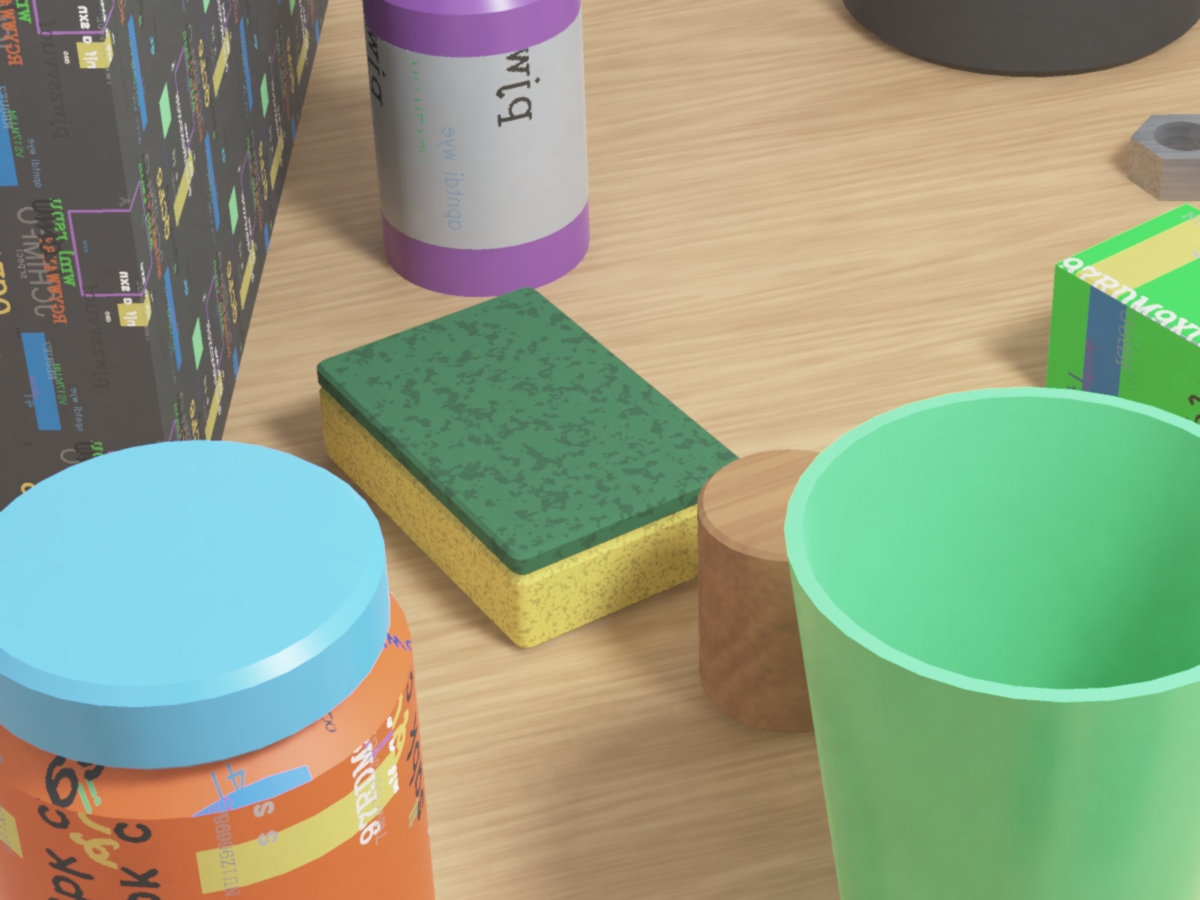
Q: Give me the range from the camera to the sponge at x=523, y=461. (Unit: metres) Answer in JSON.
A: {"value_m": 0.623}
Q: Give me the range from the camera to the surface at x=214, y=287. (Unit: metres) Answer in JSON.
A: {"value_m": 0.673}
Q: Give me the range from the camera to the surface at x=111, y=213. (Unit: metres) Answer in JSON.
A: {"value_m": 0.576}
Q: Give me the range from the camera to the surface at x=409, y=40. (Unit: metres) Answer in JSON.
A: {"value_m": 0.693}
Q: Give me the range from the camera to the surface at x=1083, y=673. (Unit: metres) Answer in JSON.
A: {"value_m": 0.529}
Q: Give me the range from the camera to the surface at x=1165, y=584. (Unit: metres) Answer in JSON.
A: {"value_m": 0.509}
